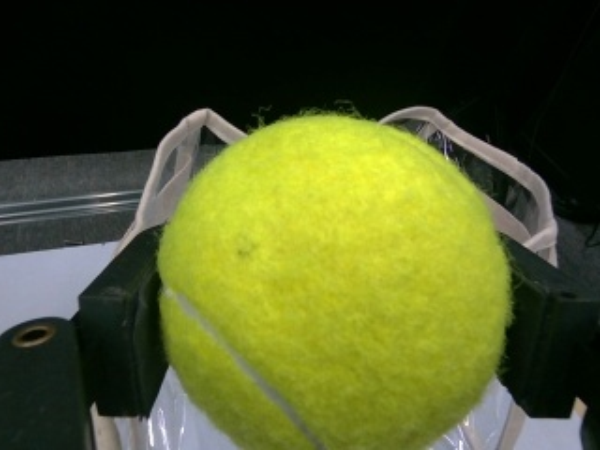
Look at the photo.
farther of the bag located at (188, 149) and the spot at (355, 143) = bag located at (188, 149)
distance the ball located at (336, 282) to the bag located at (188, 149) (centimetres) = 20.5
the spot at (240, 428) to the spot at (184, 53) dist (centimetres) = 122.8
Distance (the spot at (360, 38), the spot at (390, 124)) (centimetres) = 99.9
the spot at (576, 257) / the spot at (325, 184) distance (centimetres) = 157.4
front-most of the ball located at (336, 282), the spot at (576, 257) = ball located at (336, 282)
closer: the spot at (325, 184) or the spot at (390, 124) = spot at (325, 184)
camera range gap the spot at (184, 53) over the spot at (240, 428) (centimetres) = 106.9
